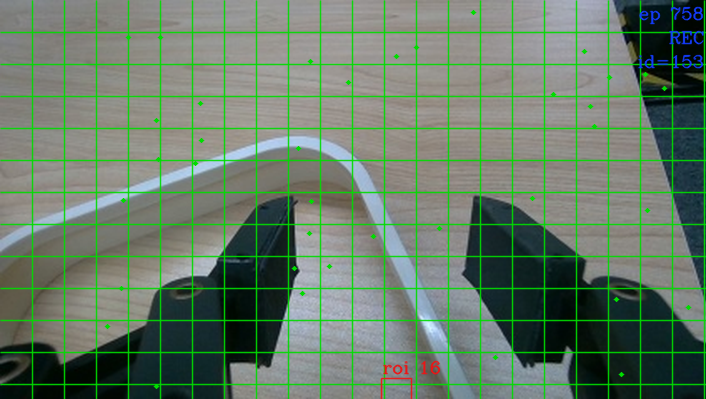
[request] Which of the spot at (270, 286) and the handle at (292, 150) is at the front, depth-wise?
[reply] The spot at (270, 286)
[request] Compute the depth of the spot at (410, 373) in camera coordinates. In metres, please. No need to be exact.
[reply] About 0.13 m
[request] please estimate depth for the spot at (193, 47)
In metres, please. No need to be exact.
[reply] About 0.26 m
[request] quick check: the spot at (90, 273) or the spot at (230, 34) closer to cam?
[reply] The spot at (90, 273)
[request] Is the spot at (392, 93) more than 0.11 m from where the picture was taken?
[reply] Yep
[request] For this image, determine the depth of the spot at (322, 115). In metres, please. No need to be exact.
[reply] About 0.21 m
